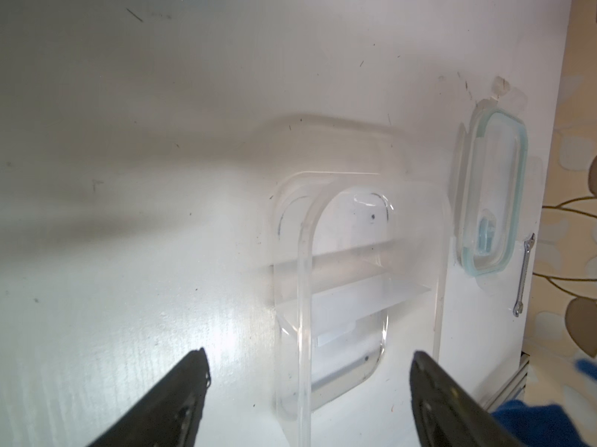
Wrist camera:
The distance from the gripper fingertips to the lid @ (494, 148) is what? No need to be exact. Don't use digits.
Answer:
thirty-eight centimetres
